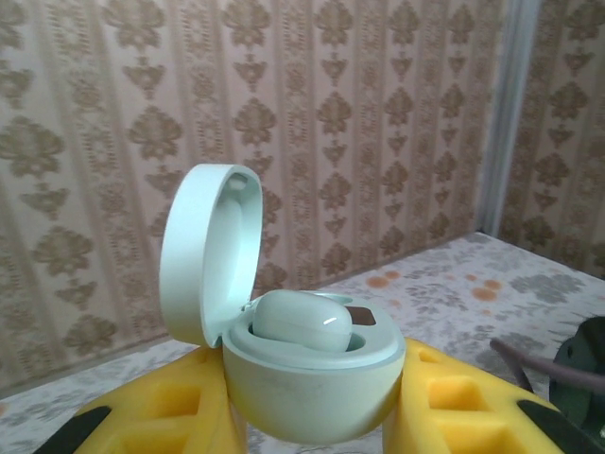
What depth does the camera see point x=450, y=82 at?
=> Roughly 71.6 cm from the viewpoint.
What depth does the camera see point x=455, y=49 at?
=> Roughly 69.3 cm from the viewpoint.
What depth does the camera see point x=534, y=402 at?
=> Roughly 6.1 cm from the viewpoint.
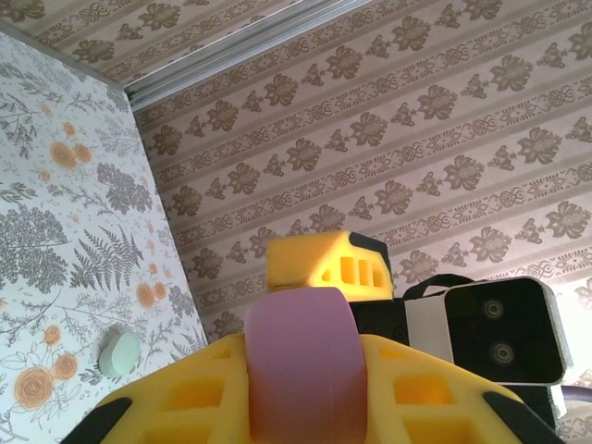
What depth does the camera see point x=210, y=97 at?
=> Roughly 76.1 cm from the viewpoint.
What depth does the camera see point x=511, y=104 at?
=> Roughly 65.0 cm from the viewpoint.
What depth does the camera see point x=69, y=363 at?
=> Roughly 41.0 cm from the viewpoint.
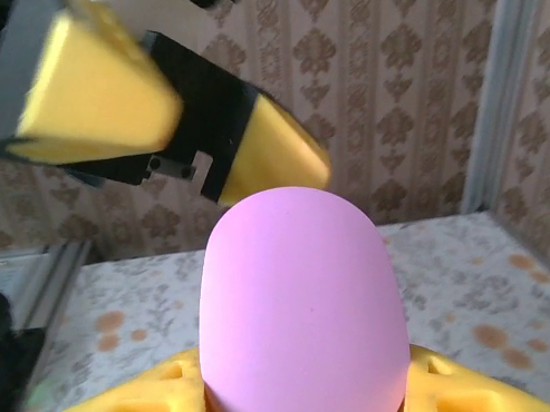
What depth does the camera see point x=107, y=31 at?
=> Roughly 12.8 cm from the viewpoint.
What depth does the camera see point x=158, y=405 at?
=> Roughly 7.2 cm from the viewpoint.
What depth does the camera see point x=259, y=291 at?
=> Roughly 8.4 cm from the viewpoint.
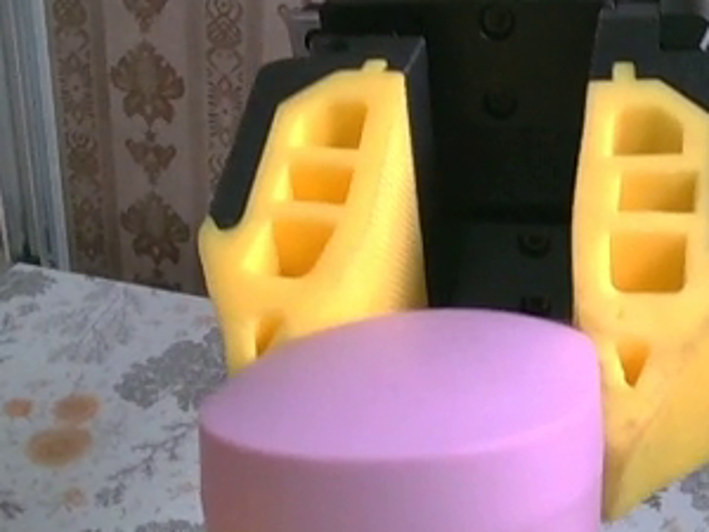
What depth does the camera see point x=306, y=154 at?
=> Roughly 14.2 cm from the viewpoint.
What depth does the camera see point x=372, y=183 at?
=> Roughly 13.7 cm from the viewpoint.
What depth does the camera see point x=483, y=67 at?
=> Roughly 16.7 cm from the viewpoint.
